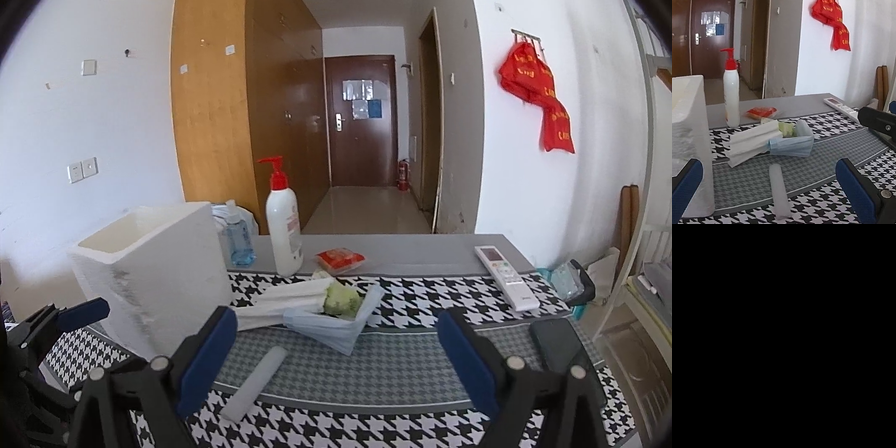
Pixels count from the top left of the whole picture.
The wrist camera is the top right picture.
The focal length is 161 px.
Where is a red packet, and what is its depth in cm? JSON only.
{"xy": [762, 112], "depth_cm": 45.4}
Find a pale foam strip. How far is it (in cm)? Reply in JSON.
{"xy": [779, 191], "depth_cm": 23.6}
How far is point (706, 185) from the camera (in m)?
0.169
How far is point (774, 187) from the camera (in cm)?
24.2
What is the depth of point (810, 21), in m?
1.266
